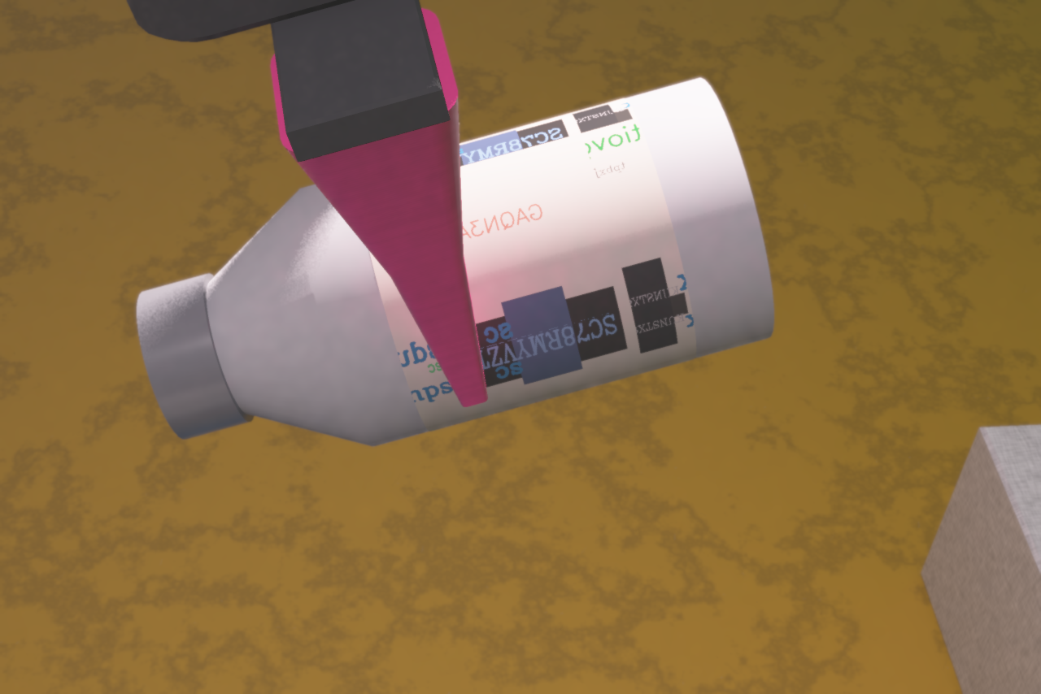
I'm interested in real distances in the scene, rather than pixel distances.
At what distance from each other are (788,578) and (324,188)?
5.050ft

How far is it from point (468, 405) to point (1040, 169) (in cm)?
214.6

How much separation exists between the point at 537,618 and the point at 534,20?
3.905 feet

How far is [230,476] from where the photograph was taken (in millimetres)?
1743

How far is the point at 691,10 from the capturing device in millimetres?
2502

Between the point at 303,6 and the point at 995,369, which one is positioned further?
the point at 995,369

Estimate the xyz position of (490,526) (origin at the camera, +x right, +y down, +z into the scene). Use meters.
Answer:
(-0.035, 0.208, 1.708)

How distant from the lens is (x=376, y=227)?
0.695ft

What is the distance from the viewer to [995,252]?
2.09 metres

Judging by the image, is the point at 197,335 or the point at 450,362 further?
the point at 197,335

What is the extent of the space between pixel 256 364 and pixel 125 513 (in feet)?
4.91

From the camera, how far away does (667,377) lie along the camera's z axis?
189.0 cm

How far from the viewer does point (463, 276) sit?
233 mm

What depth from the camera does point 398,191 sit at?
20.4 cm

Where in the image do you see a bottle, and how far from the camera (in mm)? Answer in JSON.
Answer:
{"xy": [550, 272], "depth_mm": 260}

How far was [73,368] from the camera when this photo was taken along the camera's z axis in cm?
185.4

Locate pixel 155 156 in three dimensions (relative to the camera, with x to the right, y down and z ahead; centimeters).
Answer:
(-53.5, -28.0, 216.0)
